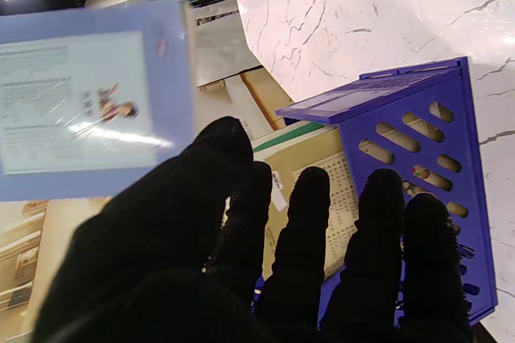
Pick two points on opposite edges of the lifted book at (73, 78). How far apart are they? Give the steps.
Real span ≈ 14.5 cm
Endpoints: (70, 10), (80, 197)
Span in the image = sqrt((80 - 70)^2 + (197 - 10)^2) = 187 px
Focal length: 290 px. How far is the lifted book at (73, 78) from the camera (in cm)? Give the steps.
Distance from the camera = focal length * real span / span in the image = 290 * 14.5 / 187 = 22.5 cm
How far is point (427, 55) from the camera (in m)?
0.27
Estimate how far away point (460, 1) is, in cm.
21.9
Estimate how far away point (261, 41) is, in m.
0.78
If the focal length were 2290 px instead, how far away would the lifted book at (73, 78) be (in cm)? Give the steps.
Distance from the camera = focal length * real span / span in the image = 2290 * 14.5 / 187 = 177.6 cm
